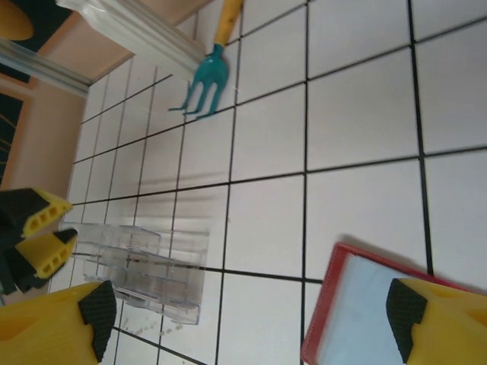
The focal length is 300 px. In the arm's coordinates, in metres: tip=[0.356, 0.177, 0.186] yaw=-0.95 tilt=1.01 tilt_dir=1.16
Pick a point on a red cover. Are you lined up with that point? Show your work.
Red cover: at (316, 331)
Going straight down, the gripper lands at: (400, 293)
Offset right in the picture: about -0.068 m
Offset up in the picture: about -0.028 m
Picture right, in the arm's axes = (cos(yaw), sin(yaw)) = (cos(-0.95), sin(-0.95)) = (0.582, -0.813)
Picture up, in the arm's axes = (-sin(yaw), cos(yaw)) = (0.813, 0.582)
Move = offset right * picture right + offset up * picture up = -0.068 * (0.582, -0.813) + (-0.028) * (0.813, 0.582) = (-0.062, 0.039) m
Target = tip + move = (0.356, 0.177) + (-0.062, 0.039) = (0.294, 0.216) m
Length of the move = sqrt((-0.062)^2 + 0.039^2) = 0.073 m
Lined up (within 0.02 m)? 0.073 >= 0.02, so no
